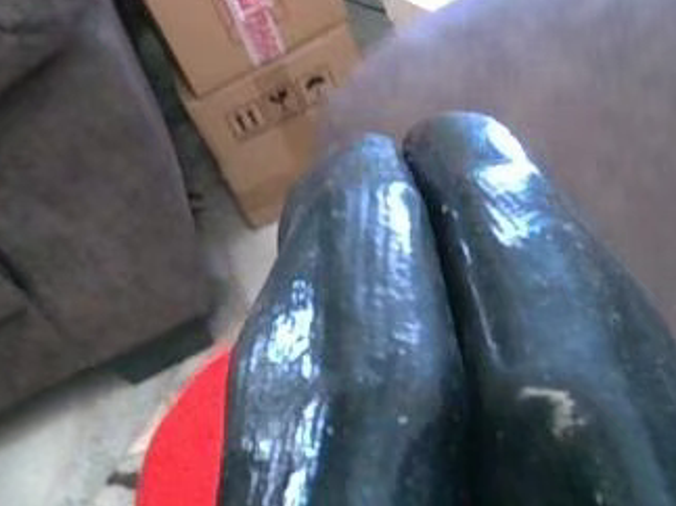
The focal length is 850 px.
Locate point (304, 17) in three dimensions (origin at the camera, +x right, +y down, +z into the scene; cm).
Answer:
(-4.3, -29.6, 105.0)

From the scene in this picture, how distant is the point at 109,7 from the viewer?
85.4 centimetres

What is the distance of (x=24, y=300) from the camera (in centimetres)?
92.4

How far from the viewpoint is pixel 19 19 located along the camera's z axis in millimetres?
727

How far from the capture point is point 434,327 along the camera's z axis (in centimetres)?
6.2

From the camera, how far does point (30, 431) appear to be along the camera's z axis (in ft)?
3.597

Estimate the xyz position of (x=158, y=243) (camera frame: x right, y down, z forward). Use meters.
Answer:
(-0.199, -0.011, 0.937)

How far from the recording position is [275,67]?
1.074m

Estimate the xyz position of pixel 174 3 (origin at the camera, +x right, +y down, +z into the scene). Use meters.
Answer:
(-0.193, -0.296, 0.982)

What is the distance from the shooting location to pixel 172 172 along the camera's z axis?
2.969 feet

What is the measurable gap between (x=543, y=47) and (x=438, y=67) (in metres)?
0.047

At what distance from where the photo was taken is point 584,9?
36.9cm

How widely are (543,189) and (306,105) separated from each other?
41.77 inches

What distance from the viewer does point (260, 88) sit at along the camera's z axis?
1.083 m

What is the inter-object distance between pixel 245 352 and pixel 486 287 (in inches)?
0.74

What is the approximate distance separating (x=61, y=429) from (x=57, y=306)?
216 mm

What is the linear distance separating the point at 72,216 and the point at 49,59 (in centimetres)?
17.7

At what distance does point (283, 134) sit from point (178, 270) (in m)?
0.265
